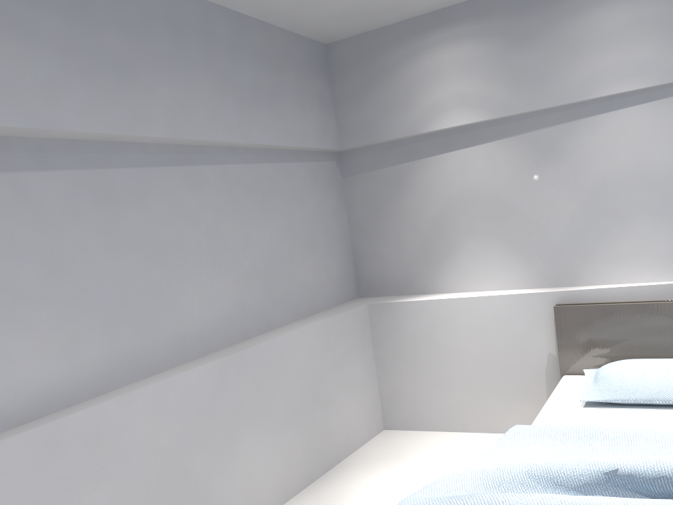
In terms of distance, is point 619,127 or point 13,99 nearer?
point 13,99

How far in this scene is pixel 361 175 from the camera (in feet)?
14.2

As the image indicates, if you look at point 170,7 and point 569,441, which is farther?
point 170,7

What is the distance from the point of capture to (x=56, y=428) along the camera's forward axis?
2.24 meters

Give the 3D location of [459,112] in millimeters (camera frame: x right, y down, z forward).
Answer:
(790, -902, 3816)

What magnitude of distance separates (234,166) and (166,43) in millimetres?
784

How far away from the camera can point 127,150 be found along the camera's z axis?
2.76 m

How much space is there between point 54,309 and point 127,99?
96 cm

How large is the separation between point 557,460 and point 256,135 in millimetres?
2291

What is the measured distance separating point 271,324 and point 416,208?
4.38 ft

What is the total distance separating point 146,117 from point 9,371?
4.01ft

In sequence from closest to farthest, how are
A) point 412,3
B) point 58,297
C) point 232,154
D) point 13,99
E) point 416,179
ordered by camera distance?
point 13,99, point 58,297, point 232,154, point 412,3, point 416,179

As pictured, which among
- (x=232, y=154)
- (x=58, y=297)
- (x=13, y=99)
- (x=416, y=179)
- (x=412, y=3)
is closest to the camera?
(x=13, y=99)

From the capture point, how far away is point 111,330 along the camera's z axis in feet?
8.55

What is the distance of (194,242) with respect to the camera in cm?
308

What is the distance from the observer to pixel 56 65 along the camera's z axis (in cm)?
232

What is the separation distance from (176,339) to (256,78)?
158 centimetres

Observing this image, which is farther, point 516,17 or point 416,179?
point 416,179

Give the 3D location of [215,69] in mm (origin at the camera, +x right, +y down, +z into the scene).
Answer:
(-643, -974, 3152)

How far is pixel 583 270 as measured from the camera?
11.9 feet

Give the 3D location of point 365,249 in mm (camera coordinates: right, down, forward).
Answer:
(217, -25, 4386)

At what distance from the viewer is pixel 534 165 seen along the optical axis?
3699 millimetres

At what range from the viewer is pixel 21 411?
7.35ft
